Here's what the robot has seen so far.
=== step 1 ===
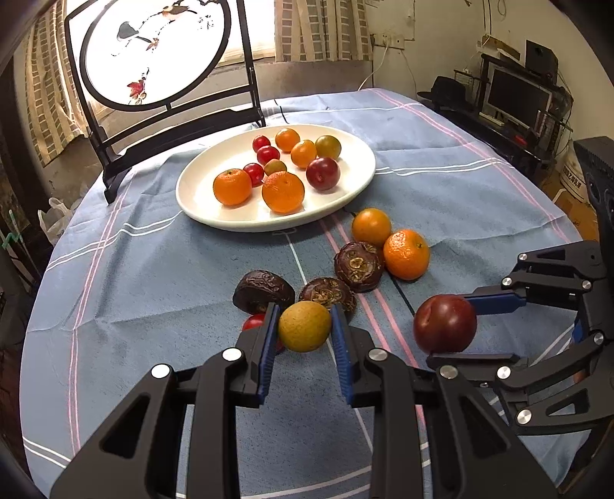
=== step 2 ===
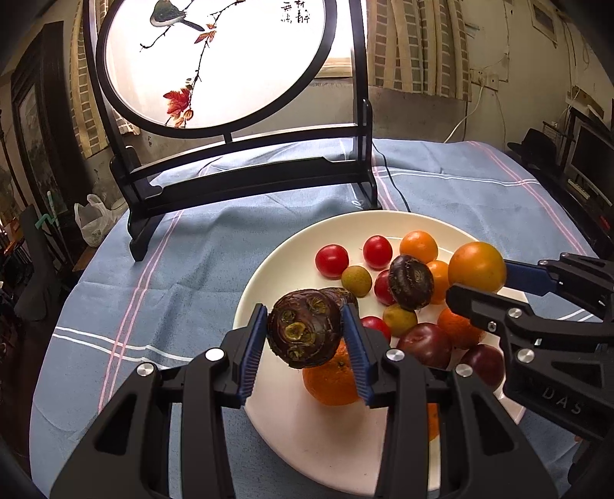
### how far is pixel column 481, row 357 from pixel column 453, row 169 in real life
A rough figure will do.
approx. 391 millimetres

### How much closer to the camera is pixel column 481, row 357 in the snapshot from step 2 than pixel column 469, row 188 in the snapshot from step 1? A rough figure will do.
153 millimetres

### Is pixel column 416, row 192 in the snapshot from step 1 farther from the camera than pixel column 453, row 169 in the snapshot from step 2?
no

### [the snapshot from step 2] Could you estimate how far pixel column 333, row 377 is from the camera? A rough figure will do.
approx. 123 millimetres

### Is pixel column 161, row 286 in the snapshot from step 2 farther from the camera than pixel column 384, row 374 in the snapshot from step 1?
yes

